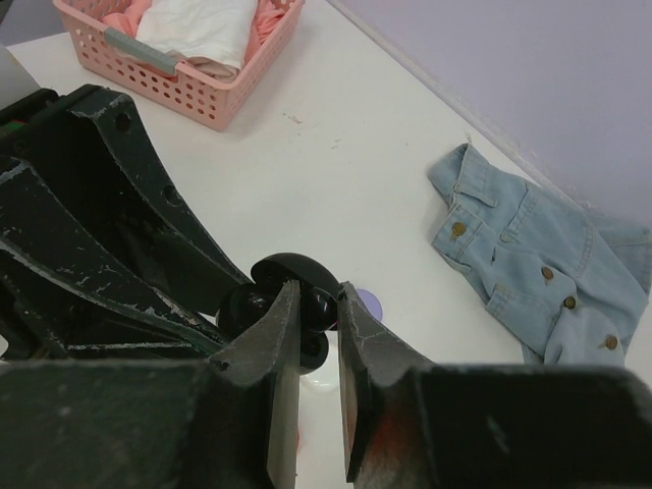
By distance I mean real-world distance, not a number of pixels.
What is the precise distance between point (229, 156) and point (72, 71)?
215 mm

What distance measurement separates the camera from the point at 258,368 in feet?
0.24

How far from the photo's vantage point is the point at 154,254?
0.17m

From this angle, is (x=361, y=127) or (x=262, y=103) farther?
(x=361, y=127)

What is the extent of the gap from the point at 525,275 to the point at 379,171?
0.751 ft

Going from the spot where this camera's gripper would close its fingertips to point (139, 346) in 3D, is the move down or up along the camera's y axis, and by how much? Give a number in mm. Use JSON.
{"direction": "down", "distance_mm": 23}

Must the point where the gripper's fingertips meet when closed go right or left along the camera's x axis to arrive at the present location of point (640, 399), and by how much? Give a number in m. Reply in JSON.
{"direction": "right", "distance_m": 0.028}

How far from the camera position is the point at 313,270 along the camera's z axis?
0.16m

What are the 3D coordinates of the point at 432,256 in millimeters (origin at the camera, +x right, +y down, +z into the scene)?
(135, 13, 505)

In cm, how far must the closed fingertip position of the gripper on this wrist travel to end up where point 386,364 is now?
7.6

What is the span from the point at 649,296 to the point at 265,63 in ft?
2.12

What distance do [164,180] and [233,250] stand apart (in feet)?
0.89

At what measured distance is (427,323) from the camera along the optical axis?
45.5 cm

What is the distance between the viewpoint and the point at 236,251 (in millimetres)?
428

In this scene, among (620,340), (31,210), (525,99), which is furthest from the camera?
(525,99)

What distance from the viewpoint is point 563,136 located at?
0.59 meters

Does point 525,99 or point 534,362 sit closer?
point 534,362

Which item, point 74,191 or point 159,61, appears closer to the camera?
point 74,191

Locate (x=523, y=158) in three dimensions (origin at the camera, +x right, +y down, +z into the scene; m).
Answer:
(0.321, -0.142, 0.642)

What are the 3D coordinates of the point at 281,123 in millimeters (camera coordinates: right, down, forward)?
(-60, -165, 538)

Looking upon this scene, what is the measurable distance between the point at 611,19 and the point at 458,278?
0.36m

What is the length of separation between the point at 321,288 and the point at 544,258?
45.2 centimetres

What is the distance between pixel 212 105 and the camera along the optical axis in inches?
18.04

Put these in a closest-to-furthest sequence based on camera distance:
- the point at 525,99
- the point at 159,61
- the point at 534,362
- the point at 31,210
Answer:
the point at 31,210 → the point at 159,61 → the point at 534,362 → the point at 525,99

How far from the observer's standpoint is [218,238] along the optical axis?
0.43 meters

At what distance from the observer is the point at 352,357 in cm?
8.3

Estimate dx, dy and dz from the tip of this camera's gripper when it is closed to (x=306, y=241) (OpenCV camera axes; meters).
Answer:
(-0.021, -0.021, 0.310)
